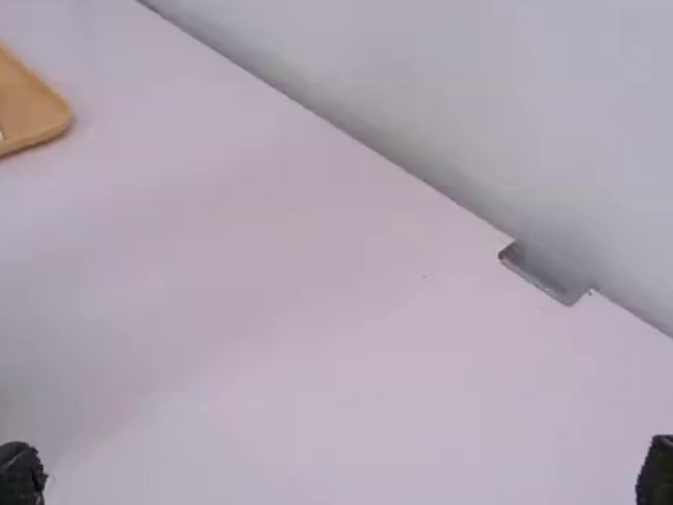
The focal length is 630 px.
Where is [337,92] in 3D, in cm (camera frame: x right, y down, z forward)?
(0.1, -15.1, 59.3)

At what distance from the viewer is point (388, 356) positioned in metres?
0.389

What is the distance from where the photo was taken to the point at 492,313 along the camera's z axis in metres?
0.425

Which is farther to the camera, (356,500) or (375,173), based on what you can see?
(375,173)

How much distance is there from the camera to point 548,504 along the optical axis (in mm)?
328

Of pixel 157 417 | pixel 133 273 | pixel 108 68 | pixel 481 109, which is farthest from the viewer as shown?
pixel 108 68

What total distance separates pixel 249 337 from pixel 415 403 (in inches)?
4.29

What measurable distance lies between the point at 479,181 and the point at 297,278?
183 mm

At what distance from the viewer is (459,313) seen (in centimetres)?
42.2

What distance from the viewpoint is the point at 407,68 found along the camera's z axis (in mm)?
520

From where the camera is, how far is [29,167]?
0.493 meters

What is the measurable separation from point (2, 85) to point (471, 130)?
423mm

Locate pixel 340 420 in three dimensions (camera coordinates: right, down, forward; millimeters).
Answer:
(2, 94, 354)

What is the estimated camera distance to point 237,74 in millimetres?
633

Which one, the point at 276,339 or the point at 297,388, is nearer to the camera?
the point at 297,388

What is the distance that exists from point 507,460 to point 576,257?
7.67 inches

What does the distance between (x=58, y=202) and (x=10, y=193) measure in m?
0.038

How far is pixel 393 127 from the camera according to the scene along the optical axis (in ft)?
1.837

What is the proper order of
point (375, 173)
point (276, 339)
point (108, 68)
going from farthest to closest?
point (108, 68) → point (375, 173) → point (276, 339)

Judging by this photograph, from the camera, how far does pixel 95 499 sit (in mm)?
309

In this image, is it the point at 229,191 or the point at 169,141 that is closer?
the point at 229,191

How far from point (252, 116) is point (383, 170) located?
0.138 meters

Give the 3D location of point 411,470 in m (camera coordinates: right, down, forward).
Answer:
(0.040, 0.116, 0.335)
